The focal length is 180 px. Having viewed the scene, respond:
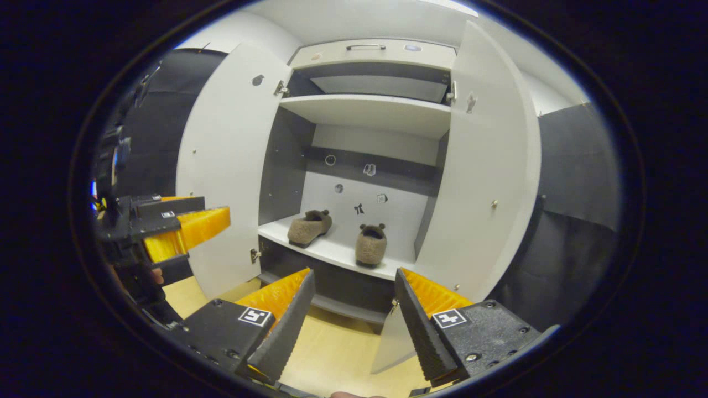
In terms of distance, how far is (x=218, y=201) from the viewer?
1.095ft

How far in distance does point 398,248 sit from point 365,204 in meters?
0.23

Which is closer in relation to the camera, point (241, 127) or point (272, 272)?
point (241, 127)

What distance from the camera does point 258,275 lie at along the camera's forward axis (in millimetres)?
510

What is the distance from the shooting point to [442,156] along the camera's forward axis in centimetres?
45.6

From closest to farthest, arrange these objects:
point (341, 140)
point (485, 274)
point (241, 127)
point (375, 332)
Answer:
point (485, 274), point (241, 127), point (375, 332), point (341, 140)

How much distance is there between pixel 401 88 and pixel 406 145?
0.804 ft

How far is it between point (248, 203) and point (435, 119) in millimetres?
569

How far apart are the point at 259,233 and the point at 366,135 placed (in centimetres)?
55.1

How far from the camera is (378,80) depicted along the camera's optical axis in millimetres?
453

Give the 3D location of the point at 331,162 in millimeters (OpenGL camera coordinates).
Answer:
(-98, 187, -696)

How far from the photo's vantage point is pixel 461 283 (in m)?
0.14

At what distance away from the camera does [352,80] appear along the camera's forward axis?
0.49 meters

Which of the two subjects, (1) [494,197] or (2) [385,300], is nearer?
(1) [494,197]

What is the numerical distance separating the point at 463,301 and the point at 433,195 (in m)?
0.45

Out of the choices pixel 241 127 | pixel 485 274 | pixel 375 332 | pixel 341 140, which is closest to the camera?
pixel 485 274

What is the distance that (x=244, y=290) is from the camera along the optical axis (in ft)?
1.70

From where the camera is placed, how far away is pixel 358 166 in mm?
664

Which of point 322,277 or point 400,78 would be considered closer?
point 400,78

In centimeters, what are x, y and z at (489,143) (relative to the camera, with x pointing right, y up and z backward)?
(14.3, 7.2, -13.7)

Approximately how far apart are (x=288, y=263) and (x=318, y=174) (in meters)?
0.43

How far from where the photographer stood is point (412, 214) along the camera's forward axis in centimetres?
62.1

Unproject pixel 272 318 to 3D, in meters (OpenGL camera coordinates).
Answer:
(-0.042, -0.066, -0.064)
